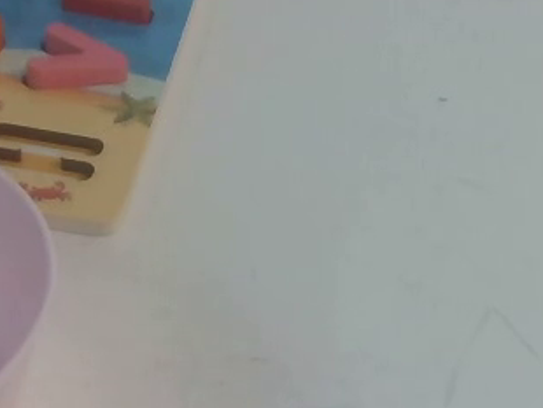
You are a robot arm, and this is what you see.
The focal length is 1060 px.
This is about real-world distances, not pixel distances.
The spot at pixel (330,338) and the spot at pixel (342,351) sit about 0.6 centimetres from each other.
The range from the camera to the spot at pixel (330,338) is 30.1 centimetres.
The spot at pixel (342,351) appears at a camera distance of 29.8 centimetres.
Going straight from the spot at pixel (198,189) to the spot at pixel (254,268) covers 4.2 centimetres.
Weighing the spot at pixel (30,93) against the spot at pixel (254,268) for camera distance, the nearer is the spot at pixel (254,268).
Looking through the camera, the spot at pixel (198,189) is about 35.1 centimetres away.
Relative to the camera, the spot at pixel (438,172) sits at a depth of 37.5 centimetres.
